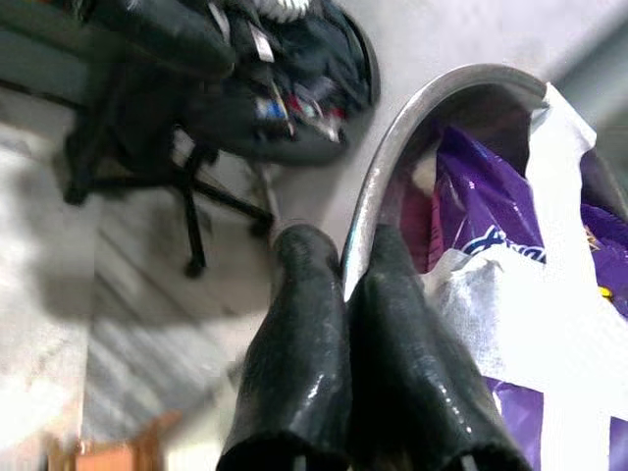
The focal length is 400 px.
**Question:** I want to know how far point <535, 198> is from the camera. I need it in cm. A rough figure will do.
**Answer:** Roughly 12 centimetres.

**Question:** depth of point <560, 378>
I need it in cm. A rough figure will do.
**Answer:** Maybe 10 centimetres.

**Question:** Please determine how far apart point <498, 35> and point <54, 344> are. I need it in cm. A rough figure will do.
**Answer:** Around 107 centimetres, point to point.

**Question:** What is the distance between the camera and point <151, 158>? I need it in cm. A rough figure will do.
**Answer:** Close to 78 centimetres.

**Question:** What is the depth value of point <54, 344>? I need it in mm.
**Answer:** Roughly 786 millimetres from the viewpoint.

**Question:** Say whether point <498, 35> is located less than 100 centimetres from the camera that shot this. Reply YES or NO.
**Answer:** YES.

